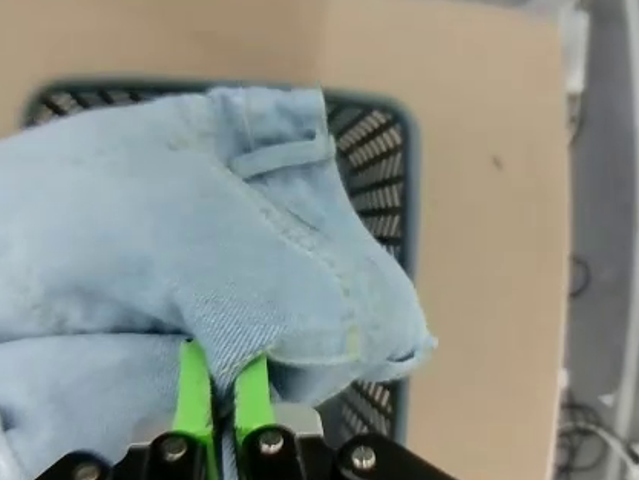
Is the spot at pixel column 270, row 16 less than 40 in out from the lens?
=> yes
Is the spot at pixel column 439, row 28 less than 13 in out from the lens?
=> no
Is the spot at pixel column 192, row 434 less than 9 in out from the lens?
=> yes
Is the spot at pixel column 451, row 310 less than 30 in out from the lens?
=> yes
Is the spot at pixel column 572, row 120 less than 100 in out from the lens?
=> yes
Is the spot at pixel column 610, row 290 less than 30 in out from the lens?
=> no
